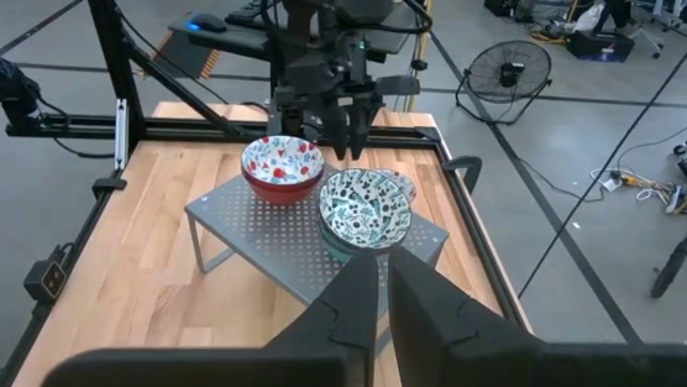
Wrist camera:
farther from lens, the spot at pixel column 392, row 212 or the spot at pixel column 116, row 119	The spot at pixel column 116, row 119
distance camera to the spot at pixel column 73, row 260	66 centimeters
camera range to the spot at pixel column 160, row 192	80 centimeters
distance camera to the spot at pixel column 518, row 275	181 centimeters
camera proximity the spot at pixel column 586, row 155 vs the spot at pixel column 131, row 145	The spot at pixel column 131, row 145
